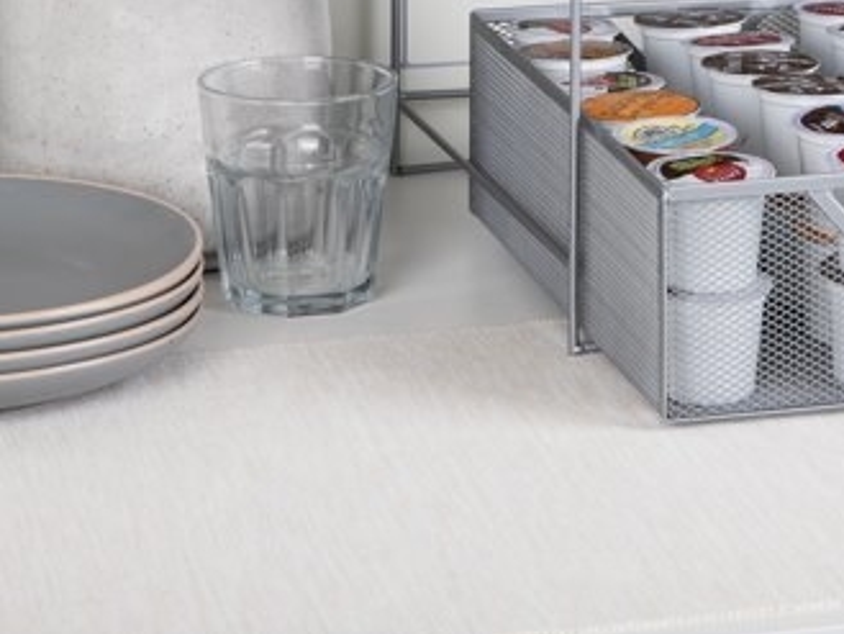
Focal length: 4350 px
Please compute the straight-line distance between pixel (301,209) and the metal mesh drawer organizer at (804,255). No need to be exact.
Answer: around 0.2 meters
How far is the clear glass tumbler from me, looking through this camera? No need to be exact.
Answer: around 1.9 meters
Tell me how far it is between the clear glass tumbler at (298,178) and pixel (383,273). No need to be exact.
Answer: around 0.1 meters
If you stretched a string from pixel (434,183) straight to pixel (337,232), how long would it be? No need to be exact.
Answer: around 0.2 meters
